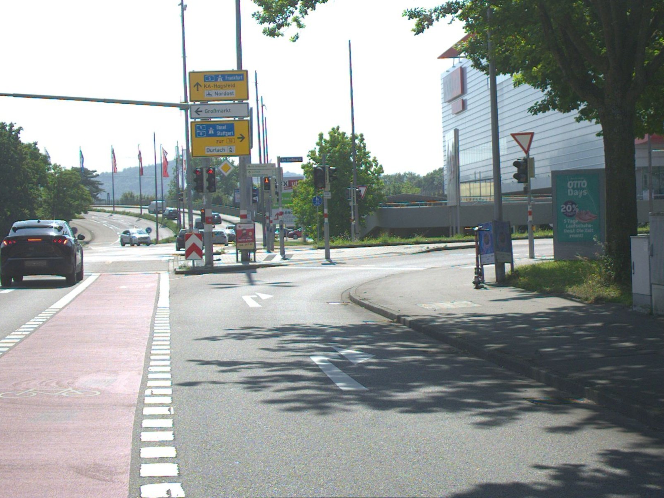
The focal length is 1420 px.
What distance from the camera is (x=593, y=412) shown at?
444 inches

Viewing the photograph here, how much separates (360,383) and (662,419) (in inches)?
150

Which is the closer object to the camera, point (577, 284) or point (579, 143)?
point (577, 284)

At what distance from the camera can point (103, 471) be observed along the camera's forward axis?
872cm

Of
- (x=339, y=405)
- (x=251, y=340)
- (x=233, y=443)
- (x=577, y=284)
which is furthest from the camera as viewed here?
(x=577, y=284)

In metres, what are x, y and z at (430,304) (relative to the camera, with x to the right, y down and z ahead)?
(1.70, 0.95, 24.62)

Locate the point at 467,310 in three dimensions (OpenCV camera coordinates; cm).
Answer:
(216, 97, 2262)

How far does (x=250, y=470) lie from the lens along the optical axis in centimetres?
878

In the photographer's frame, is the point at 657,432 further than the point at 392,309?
No

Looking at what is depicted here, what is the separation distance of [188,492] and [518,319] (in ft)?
42.3

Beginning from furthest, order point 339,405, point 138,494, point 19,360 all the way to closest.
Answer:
1. point 19,360
2. point 339,405
3. point 138,494

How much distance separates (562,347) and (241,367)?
3.66 meters

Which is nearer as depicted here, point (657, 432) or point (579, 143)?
point (657, 432)

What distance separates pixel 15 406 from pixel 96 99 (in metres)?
35.7

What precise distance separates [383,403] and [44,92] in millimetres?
36338

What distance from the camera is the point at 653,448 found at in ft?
31.0

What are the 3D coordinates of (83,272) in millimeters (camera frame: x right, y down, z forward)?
(-6256, 593, 35884)

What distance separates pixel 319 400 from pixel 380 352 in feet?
16.1

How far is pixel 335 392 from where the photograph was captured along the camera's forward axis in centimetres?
1266

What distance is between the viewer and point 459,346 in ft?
59.4

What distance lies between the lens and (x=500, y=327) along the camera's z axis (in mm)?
19076

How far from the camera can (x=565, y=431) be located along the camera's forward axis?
33.8ft

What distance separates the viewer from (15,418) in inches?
441
